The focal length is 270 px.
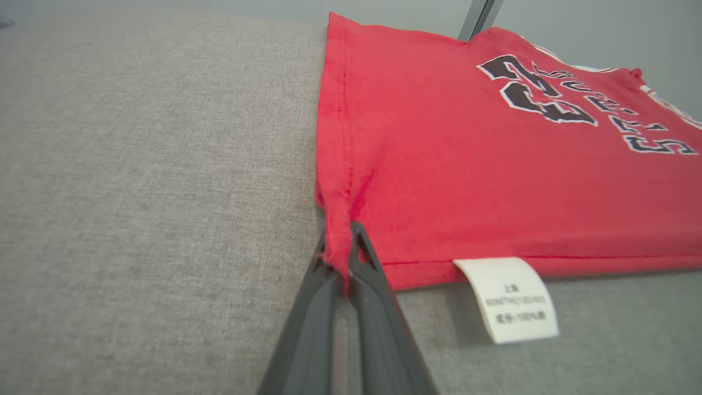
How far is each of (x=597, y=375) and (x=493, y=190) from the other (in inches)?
3.22

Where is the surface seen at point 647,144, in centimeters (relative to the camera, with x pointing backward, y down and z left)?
(-18.2, -3.3, -21.4)

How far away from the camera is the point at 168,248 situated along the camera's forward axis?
0.335 ft

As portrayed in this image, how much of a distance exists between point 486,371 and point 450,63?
8.75 inches

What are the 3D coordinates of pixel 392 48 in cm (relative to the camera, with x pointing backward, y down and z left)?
(-23.3, -12.3, -3.8)

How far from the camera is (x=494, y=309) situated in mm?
83

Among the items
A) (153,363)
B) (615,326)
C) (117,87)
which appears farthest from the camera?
(117,87)

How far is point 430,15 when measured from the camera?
1.702ft

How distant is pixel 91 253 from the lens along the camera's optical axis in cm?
9.8

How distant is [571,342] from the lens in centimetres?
10.0

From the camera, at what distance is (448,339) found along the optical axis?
0.095m

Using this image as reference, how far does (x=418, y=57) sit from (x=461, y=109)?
0.258ft

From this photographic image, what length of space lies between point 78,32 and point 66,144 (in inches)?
6.84

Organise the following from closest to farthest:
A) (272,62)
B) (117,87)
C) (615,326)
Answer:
(615,326), (117,87), (272,62)

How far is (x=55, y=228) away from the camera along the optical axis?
0.332 ft

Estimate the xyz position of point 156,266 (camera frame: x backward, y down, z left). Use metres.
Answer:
(-0.097, 0.028, 0.069)

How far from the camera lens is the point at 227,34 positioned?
0.775 ft

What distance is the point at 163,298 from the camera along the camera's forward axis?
0.092m

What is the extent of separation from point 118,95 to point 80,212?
87 millimetres

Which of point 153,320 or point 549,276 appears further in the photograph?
point 549,276

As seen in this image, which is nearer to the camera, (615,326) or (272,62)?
(615,326)

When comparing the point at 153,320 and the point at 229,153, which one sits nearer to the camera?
the point at 153,320

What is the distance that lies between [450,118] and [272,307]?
14.8cm
